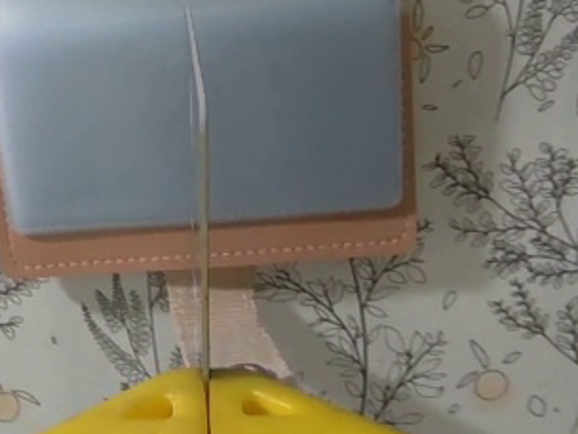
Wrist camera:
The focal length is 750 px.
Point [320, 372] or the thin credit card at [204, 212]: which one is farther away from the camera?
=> point [320, 372]
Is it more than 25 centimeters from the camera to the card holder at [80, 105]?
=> no
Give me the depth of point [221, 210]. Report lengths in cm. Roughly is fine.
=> 18 centimeters
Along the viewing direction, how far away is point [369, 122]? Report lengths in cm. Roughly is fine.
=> 17 centimeters
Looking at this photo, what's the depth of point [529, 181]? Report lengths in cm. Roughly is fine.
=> 19 centimeters
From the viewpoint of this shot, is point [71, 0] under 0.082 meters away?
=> no
